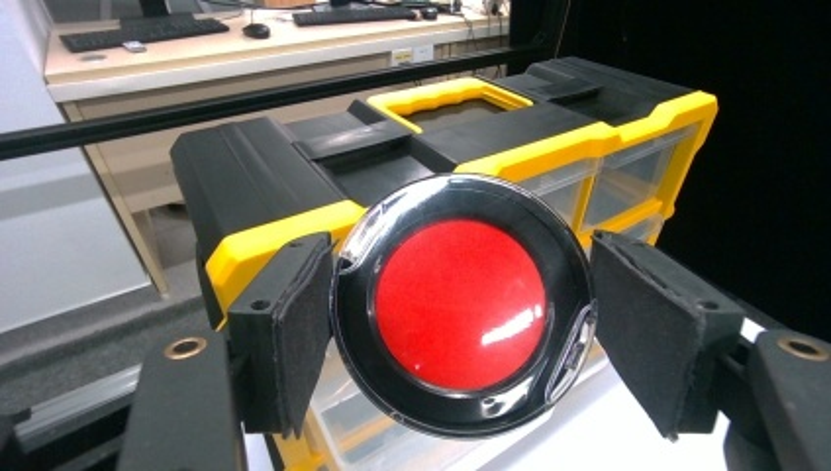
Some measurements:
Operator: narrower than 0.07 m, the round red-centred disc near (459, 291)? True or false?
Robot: True
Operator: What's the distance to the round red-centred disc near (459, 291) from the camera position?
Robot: 8.4 cm or so.
